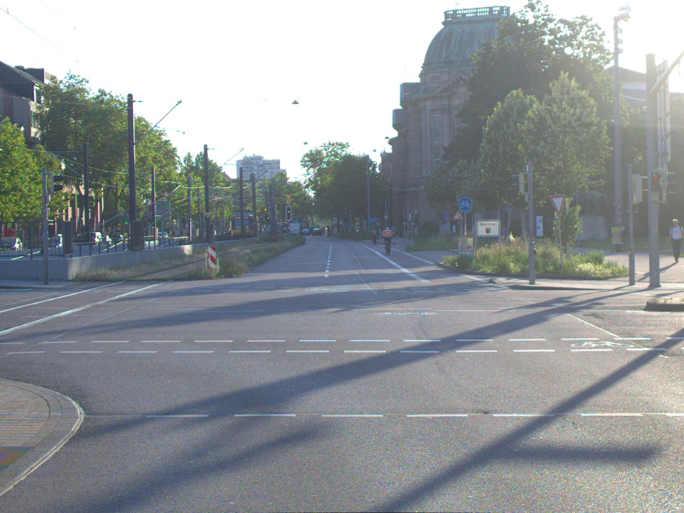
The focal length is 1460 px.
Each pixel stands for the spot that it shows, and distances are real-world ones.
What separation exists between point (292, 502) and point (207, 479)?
1.00m

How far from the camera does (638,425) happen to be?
11.5 m

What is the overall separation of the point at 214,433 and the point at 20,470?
6.50 feet

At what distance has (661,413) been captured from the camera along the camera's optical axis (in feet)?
40.7

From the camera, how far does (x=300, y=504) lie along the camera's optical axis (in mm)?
8160

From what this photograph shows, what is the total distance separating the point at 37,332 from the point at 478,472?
14225mm

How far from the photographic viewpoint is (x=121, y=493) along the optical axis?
8.58 metres

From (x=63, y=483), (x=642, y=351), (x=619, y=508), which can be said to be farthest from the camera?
(x=642, y=351)

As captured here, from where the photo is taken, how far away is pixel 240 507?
809cm

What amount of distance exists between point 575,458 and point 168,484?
2.78 meters

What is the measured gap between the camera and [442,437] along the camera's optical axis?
10.9 metres

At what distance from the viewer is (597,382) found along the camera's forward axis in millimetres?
14654

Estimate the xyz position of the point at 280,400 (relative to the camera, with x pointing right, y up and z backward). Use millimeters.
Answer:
(-551, -1281, -13162)

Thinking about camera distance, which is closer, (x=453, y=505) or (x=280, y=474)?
(x=453, y=505)

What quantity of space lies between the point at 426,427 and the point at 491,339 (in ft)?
28.4

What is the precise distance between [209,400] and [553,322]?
11300mm

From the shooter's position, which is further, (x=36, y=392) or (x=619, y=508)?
(x=36, y=392)

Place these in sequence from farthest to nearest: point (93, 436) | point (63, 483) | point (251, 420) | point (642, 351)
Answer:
point (642, 351), point (251, 420), point (93, 436), point (63, 483)

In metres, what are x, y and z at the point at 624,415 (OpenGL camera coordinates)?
(2.35, -1.31, -12.17)

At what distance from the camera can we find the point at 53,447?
1025 centimetres

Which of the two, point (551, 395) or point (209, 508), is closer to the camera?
point (209, 508)

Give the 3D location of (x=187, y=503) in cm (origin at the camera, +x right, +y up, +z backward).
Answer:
(-85, -136, -811)

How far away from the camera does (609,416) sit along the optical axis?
11.9 metres
